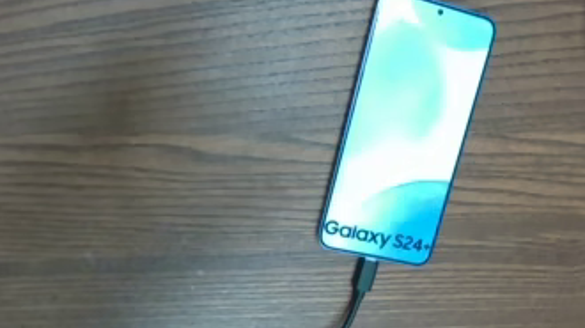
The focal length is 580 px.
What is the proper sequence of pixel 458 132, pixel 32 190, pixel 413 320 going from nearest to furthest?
pixel 32 190
pixel 458 132
pixel 413 320

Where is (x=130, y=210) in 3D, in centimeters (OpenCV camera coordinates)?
(-9.5, 2.8, 34.1)

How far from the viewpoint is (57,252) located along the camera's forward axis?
0.34 metres

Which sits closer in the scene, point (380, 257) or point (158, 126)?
point (158, 126)

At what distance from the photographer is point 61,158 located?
331 mm

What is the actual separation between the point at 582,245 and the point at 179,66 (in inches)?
11.52

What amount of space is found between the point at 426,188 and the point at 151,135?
16.9 cm

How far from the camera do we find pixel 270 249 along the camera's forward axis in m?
0.36

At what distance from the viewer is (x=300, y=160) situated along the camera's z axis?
0.35 metres

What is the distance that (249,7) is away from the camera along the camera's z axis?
333 mm

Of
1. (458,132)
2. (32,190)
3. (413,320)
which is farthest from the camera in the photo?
(413,320)

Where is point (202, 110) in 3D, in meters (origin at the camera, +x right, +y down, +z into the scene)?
(-0.052, -0.030, 0.338)

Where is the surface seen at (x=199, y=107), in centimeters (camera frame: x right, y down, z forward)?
(-5.4, -3.2, 33.8)

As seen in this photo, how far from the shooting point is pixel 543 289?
39.1 cm

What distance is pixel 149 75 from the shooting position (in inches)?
13.03

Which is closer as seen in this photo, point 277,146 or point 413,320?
point 277,146

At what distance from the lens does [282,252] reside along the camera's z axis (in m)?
0.36

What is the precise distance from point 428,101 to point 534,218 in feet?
0.38

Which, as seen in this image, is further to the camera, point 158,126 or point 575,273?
point 575,273

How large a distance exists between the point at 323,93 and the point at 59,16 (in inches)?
5.98

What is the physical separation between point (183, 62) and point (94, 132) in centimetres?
6.4

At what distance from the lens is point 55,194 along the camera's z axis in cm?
33.3
